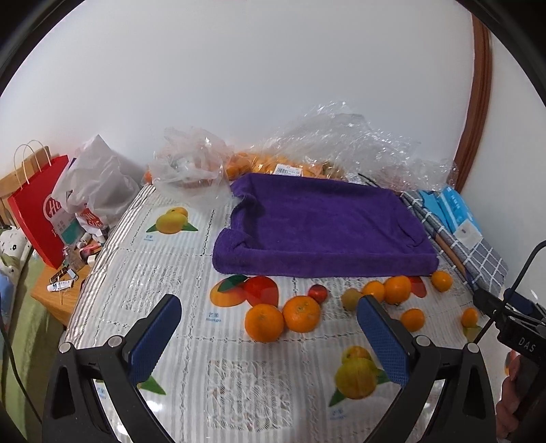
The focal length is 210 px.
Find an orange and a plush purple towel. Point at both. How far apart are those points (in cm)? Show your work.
Orange: at (264, 322), depth ~ 19.2 cm
Plush purple towel: at (292, 226), depth ~ 33.9 cm
Offset across the image ~ 10.8 cm
Depth offset = 33.9 - 19.2 = 14.7 cm
Total distance = sqrt(offset across the image**2 + depth offset**2) = sqrt(10.8**2 + 14.7**2) = 18.2 cm
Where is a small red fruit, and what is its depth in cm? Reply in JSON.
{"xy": [317, 292], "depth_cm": 23.5}
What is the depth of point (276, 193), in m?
0.398
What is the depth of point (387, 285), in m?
0.236
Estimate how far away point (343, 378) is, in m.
0.172
